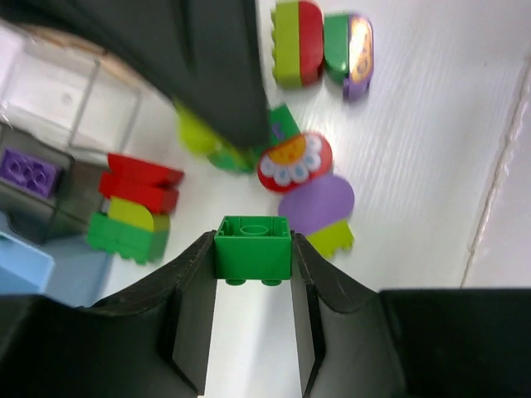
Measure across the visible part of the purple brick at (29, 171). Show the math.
Physical size ≈ 3.5 cm
Edges: (22, 190), (35, 158)
Apparent size = √((35 − 22)² + (190 − 158)²) = 35 px
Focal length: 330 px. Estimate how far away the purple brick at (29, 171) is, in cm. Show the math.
Distance = focal length × physical size ÷ apparent size = 330 × 3.5 ÷ 35 = 33.0 cm
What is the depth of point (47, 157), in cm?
33.4
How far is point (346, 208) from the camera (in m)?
0.255
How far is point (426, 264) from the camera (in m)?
0.272
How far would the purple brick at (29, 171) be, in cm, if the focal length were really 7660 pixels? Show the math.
Distance = focal length × physical size ÷ apparent size = 7660 × 3.5 ÷ 35 = 766.0 cm
